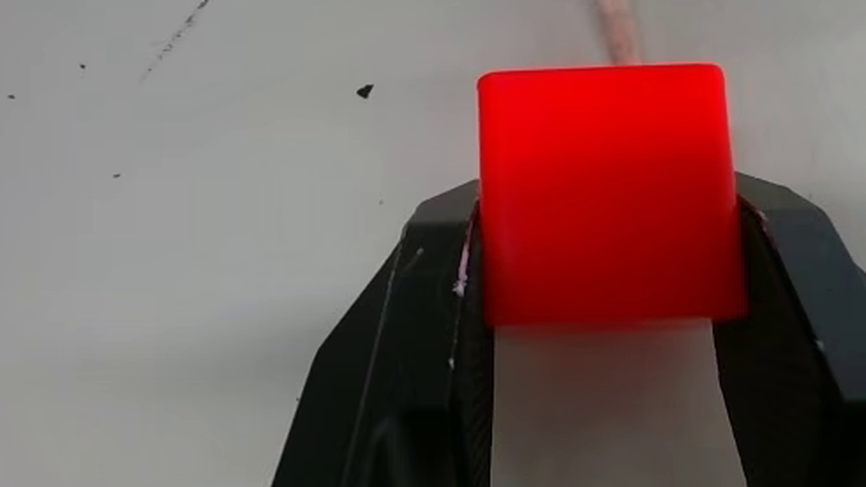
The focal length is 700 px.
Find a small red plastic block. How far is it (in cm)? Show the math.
Location: (609, 189)
Edges: (603, 68), (617, 324)
Size in pixels = √((617 − 603)² + (324 − 68)²) = 256 px
Physical size ≈ 2.9 cm
Depth = focal length × physical size / size in pixels = 700 × 2.9 / 256 = 7.9 cm
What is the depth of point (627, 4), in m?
0.109
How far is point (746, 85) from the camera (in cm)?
10.8
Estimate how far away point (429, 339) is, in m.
0.063
